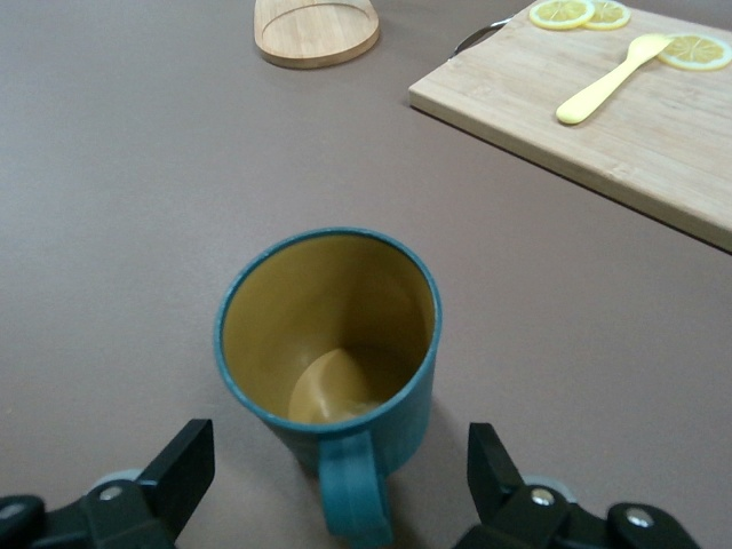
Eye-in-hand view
Input: Figure out if the end effector must move up or down in its own image frame to point at the rectangular wooden cutting board located at x=652, y=149.
Output: The gripper should go up.
Input: The cup located at x=328, y=323: nearer than 3.9 inches to the end effector's fingertips?
Output: yes
Input: In this picture, how far from the camera is the rectangular wooden cutting board located at x=652, y=149?
Output: 12.2 inches from the camera.
Input: Tell me the sideways offset of the rectangular wooden cutting board located at x=652, y=149 relative to the end effector.
Output: Looks like 8.3 inches to the right.
